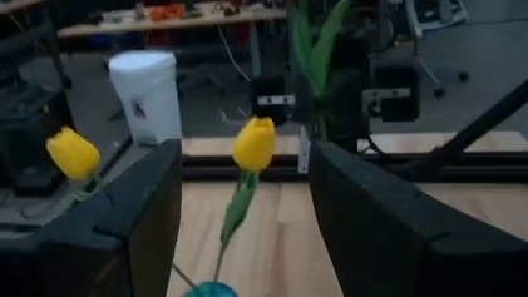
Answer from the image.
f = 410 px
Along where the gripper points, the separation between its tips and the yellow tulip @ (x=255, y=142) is 7.6 in.
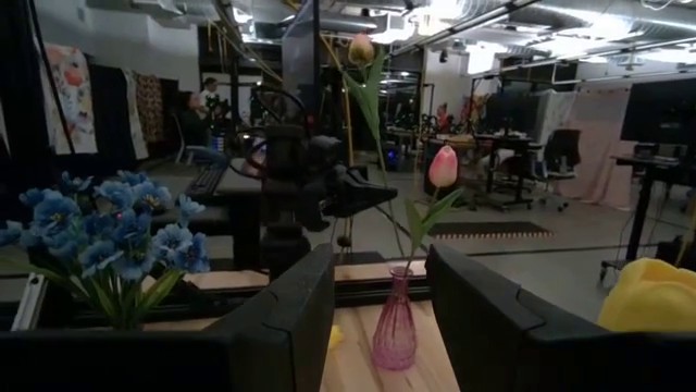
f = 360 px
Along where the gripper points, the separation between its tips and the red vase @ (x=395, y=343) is 12.1 in.
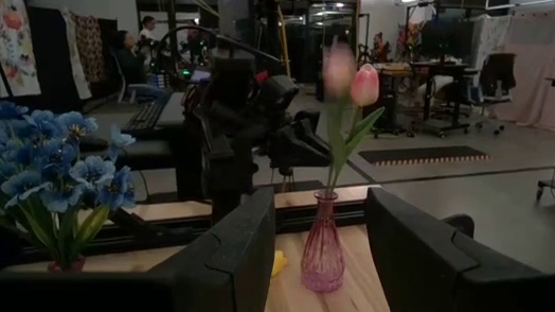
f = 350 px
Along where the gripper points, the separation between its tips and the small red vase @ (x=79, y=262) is 8.6 in.
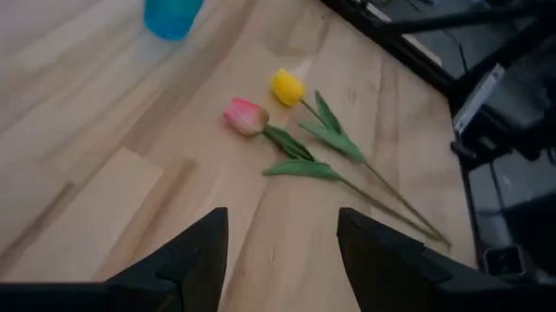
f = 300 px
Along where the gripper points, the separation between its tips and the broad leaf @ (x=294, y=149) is 9.6 in.
